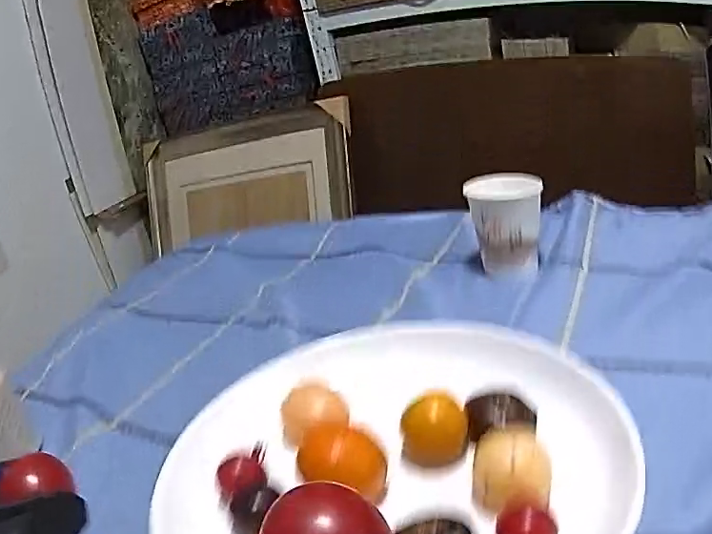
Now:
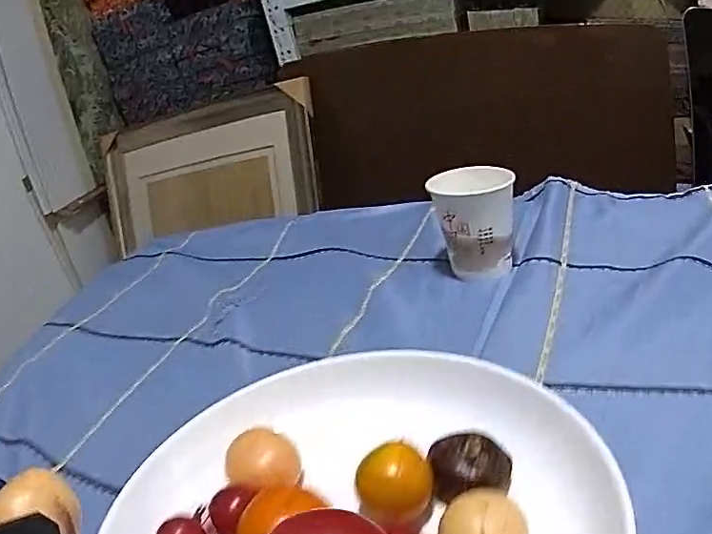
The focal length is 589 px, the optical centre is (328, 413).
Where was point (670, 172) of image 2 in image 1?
[689, 198]
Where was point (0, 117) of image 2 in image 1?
[47, 119]
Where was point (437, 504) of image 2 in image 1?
[471, 445]
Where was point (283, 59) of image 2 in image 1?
[324, 78]
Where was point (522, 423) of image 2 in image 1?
[548, 383]
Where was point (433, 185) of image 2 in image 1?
[469, 188]
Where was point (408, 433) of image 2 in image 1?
[448, 386]
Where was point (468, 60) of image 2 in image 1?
[501, 86]
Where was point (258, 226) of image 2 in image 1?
[303, 228]
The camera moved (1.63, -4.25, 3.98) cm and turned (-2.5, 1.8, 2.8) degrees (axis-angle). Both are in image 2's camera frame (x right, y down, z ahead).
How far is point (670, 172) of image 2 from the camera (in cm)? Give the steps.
Match in image 1: (689, 198)
Lens distortion: too large to triangulate
Estimated depth ≈ 103.0 cm
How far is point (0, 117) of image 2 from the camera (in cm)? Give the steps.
Match in image 1: (47, 119)
Lens distortion: too large to triangulate
Estimated depth ≈ 123.3 cm
